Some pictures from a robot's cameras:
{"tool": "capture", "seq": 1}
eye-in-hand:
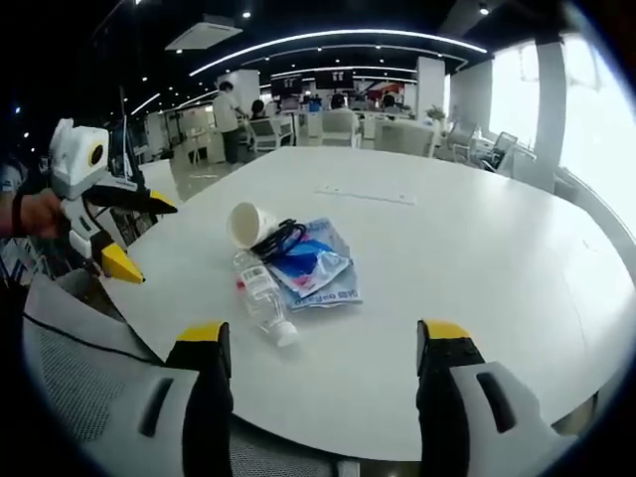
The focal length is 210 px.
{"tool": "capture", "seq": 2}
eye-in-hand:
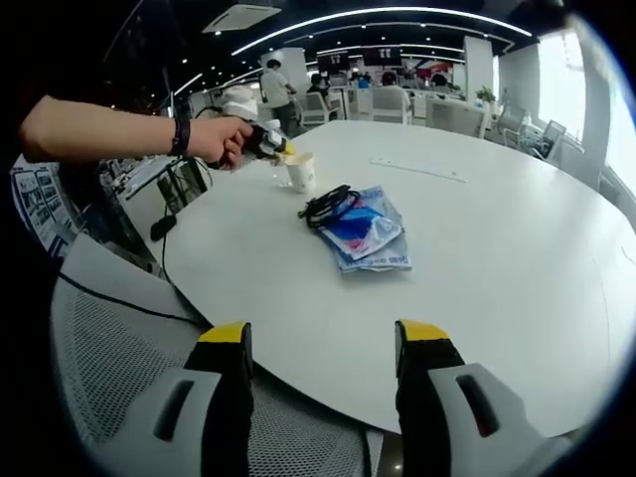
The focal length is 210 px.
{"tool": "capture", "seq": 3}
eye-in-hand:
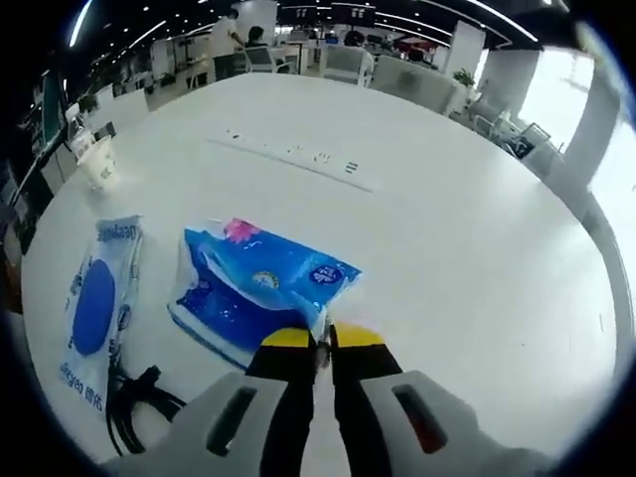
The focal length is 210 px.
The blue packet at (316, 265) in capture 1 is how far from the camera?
approximately 303 mm

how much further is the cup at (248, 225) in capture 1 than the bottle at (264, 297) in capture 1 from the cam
approximately 75 mm

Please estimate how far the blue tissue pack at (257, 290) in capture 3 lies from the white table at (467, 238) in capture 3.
approximately 241 mm

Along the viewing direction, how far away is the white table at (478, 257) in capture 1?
approximately 351 mm

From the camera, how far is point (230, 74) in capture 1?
approximately 4157 mm

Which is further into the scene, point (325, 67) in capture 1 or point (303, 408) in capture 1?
point (325, 67) in capture 1

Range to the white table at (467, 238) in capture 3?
approximately 215 mm

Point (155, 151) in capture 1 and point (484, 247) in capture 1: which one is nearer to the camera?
point (484, 247) in capture 1

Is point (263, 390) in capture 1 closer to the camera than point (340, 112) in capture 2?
yes

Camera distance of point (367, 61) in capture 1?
approximately 4240 mm

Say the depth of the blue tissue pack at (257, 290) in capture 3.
approximately 108 mm

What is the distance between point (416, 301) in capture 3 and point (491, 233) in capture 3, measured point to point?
approximately 181 mm

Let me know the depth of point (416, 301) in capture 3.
approximately 163 mm

